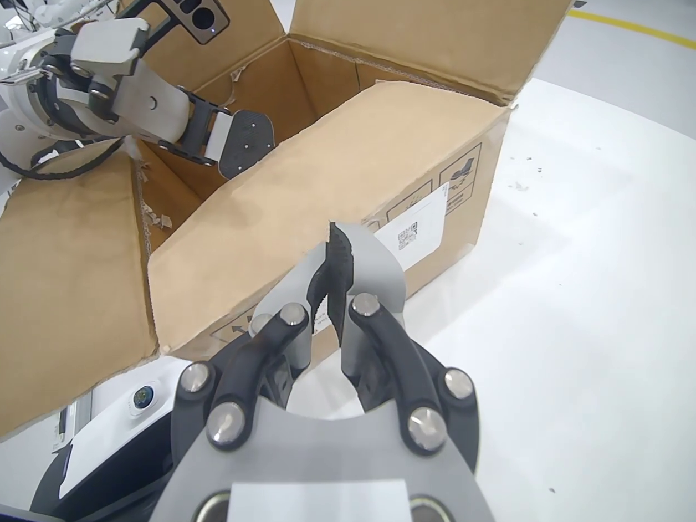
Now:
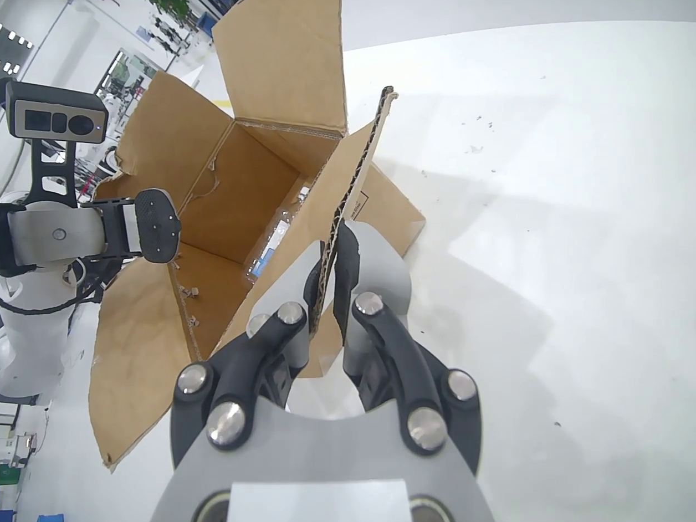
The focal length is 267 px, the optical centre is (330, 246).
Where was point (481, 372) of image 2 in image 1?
[481, 412]
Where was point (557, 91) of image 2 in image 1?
[610, 167]
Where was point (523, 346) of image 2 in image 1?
[532, 396]
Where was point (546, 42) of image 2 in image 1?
[608, 121]
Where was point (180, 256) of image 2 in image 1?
[148, 167]
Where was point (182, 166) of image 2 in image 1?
[199, 58]
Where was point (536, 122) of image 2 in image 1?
[585, 185]
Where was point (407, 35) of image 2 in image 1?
hidden
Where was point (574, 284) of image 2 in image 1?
[594, 349]
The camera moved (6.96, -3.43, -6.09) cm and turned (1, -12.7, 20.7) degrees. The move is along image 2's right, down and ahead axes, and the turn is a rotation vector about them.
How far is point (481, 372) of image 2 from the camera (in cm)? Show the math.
In image 1: (481, 412)
Lens distortion: too large to triangulate
Depth ~ 22.8 cm
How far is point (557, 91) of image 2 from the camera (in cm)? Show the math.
In image 1: (610, 167)
Lens distortion: too large to triangulate
Depth ~ 26.1 cm
